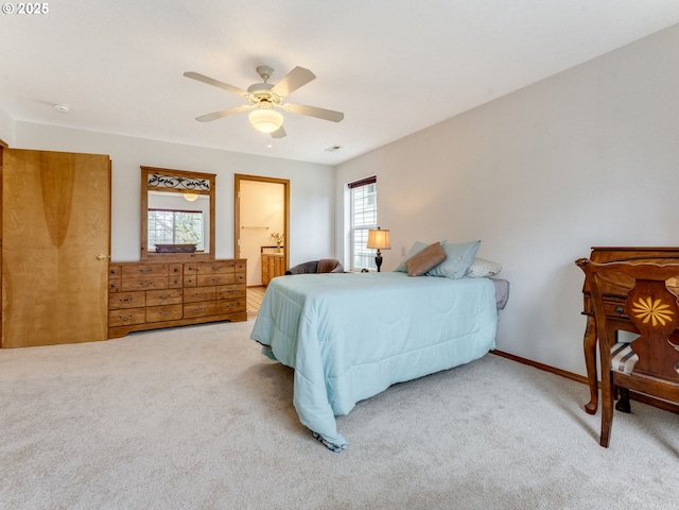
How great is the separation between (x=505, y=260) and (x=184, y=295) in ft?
12.5

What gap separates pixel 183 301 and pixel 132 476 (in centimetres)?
282

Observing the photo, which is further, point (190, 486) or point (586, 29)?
point (586, 29)

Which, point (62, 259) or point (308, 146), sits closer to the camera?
point (62, 259)

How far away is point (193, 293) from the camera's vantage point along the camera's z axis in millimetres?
4086

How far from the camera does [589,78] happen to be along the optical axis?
2.43 m

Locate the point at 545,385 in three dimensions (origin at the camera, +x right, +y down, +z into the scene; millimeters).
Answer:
(1602, 1009, 2410)

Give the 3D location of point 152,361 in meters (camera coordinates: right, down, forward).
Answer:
(-1.74, 0.99, 2.88)

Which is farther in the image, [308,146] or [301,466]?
[308,146]

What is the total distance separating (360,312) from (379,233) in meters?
2.21

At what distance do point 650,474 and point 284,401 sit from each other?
1.97m

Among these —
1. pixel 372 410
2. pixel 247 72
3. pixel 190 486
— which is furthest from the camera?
pixel 247 72

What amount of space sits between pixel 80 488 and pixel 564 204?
3554 mm

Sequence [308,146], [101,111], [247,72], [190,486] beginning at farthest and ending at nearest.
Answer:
[308,146]
[101,111]
[247,72]
[190,486]

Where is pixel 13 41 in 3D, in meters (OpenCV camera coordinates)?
(-2.30, -1.50, 2.19)

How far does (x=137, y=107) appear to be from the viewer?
3262 mm

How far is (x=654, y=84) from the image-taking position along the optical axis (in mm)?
2119

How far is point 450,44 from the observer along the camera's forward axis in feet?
7.25

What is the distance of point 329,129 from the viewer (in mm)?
3861

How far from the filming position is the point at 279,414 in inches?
77.8

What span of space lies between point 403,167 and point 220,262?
111 inches

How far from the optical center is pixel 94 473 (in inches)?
57.5

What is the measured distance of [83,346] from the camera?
3.31 metres
